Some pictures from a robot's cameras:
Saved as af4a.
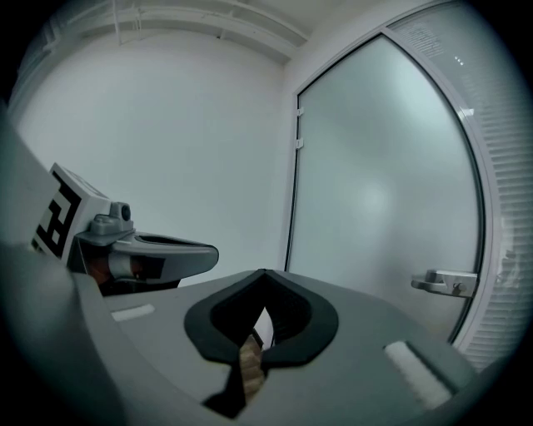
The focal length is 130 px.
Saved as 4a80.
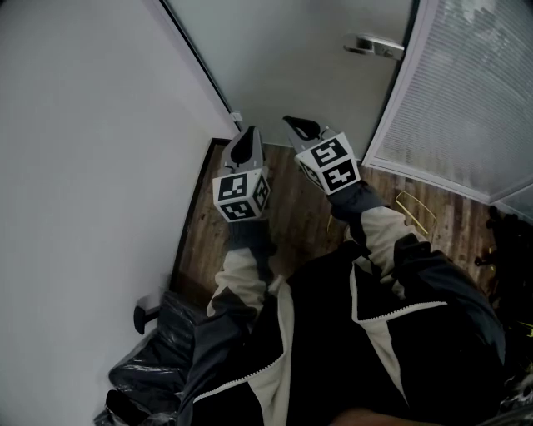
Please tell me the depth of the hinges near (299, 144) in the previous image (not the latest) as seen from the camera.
approximately 31.4 in
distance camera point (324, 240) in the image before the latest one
approximately 22.0 in
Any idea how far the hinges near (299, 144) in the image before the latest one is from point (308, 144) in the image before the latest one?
approximately 3.4 in
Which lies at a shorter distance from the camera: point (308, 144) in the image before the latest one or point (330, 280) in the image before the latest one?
point (330, 280) in the image before the latest one
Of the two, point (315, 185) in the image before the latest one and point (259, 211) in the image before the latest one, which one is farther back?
point (259, 211) in the image before the latest one
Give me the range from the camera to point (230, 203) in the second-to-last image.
approximately 28.7 in
